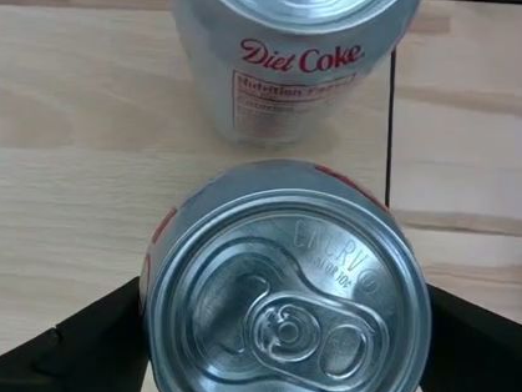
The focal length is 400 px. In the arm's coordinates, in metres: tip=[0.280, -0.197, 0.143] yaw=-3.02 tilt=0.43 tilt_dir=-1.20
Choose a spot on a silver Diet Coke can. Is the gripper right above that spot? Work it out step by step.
Silver Diet Coke can: pixel (287, 308)
Where the gripper would land: (276, 296)
Error right in the image ≈ 0.003 m
Error up in the image ≈ 0.002 m
Image right, in the arm's axes = (cos(yaw), sin(yaw)) = (cos(-3.02), sin(-3.02)) = (-0.993, -0.121)
Image up, in the arm's axes = (-sin(yaw), cos(yaw)) = (0.121, -0.993)
Move = error right · image right + error up · image up = 0.003 · (-0.993, -0.121) + 0.002 · (0.121, -0.993) = (-0.003, -0.002) m
New position = tip + move = (0.280, -0.197) + (-0.003, -0.002) = (0.277, -0.199) m
Length of the move = √((-0.003)² + (-0.002)²) = 0.004 m
Lined up (within 0.02 m)? 0.004 < 0.02, so yes
